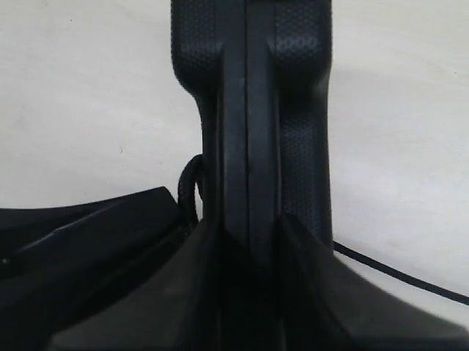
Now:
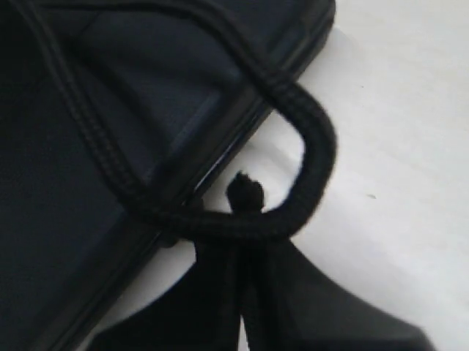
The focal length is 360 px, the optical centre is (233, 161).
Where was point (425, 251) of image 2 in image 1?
[370, 228]
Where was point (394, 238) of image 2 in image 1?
[353, 227]
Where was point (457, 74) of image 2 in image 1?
[352, 125]
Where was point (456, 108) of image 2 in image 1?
[358, 145]
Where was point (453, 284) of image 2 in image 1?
[389, 239]
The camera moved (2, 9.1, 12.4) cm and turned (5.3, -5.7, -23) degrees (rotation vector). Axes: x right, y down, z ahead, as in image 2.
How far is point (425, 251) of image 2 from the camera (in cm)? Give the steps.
In image 1: (370, 228)
Lens distortion: small
Corrected for the turn = (370, 228) rotated by (-5.3, 5.7, 23) degrees = (369, 325)
Shift in y = 325 − 251 = 74 px
Pixels from centre = 325 − 161 = 164 px
Depth = (focal length × move down − pixels from centre × move ahead) ÷ shift = (360 × 9.1 − 164 × 12.4) ÷ 74 = (3276 − 2033.6) ÷ 74 = 1242.4 ÷ 74 = 16.8 cm
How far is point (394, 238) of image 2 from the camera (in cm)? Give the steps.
In image 1: (353, 227)
Lens distortion: small
Corrected for the turn = (353, 227) rotated by (-5.3, 5.7, 23) degrees = (352, 316)
Shift in y = 316 − 238 = 78 px
Pixels from centre = 316 − 161 = 155 px
Depth = (focal length × move down − pixels from centre × move ahead) ÷ shift = (360 × 9.1 − 155 × 12.4) ÷ 78 = (3276 − 1922) ÷ 78 = 1354 ÷ 78 = 17.4 cm
